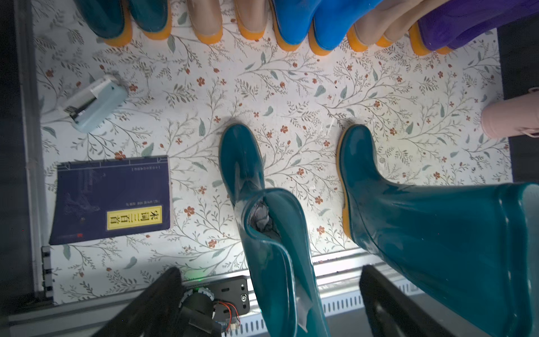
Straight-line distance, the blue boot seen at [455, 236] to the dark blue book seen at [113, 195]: 516 millimeters.
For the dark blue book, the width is 128 millimeters.
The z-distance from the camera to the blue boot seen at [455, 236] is 219 millimeters.
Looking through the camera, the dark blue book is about 342 millimeters away.
